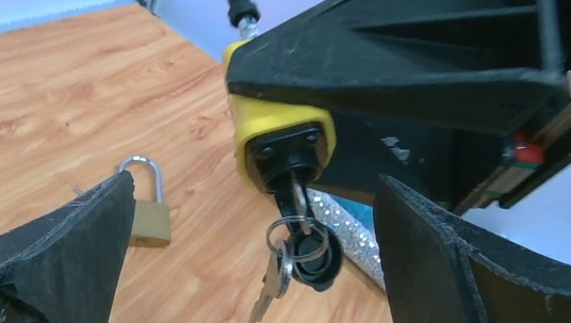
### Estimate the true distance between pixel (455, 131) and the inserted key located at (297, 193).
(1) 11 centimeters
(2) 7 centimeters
2

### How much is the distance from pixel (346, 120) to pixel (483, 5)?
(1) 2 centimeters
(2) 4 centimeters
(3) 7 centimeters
3

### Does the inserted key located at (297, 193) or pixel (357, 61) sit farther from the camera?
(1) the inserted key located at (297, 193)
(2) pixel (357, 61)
1

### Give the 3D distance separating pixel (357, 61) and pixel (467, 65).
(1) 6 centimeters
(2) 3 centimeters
2

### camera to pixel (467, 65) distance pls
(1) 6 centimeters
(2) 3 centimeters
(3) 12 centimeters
3

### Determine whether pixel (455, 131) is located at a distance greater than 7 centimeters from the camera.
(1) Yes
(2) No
1

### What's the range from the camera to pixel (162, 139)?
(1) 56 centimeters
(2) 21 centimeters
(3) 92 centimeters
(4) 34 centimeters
1

